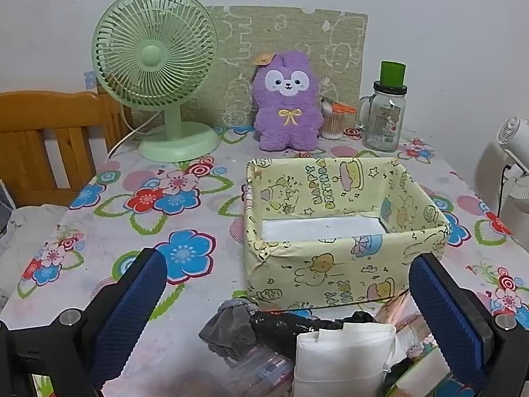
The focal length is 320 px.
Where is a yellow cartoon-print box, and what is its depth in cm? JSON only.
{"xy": [346, 257], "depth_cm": 26.1}
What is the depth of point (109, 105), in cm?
64.7
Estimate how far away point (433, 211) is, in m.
0.303
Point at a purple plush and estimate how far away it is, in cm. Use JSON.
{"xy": [287, 103], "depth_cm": 61.4}
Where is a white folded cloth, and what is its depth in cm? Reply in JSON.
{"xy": [343, 367], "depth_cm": 18.0}
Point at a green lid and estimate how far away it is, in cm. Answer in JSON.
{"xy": [393, 75], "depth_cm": 59.1}
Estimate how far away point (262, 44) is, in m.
0.672
